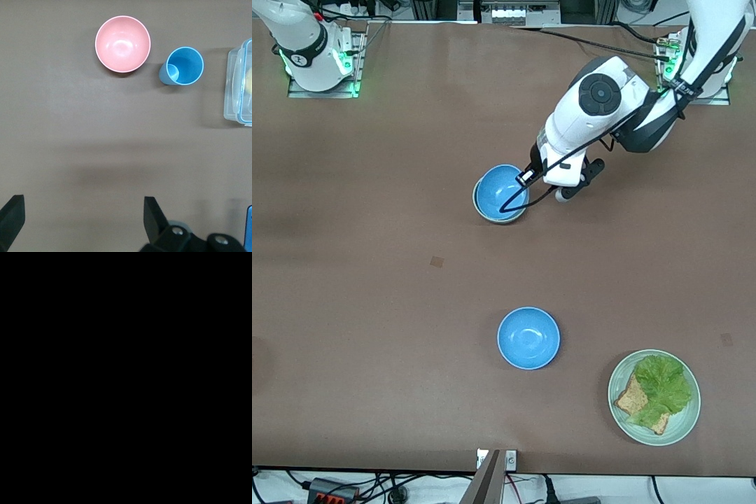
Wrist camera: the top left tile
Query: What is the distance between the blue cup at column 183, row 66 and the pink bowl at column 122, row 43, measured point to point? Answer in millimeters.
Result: 166
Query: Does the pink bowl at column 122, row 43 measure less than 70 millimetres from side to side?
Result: no
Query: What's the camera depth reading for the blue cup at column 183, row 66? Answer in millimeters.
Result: 510
